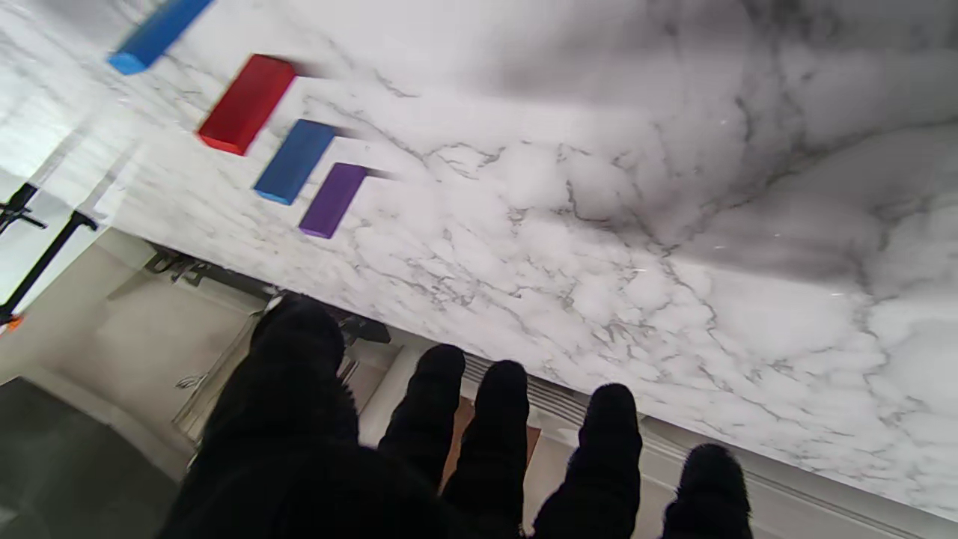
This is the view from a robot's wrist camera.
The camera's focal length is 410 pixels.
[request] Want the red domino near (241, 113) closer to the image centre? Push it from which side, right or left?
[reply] Left
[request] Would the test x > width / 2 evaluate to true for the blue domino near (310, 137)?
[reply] No
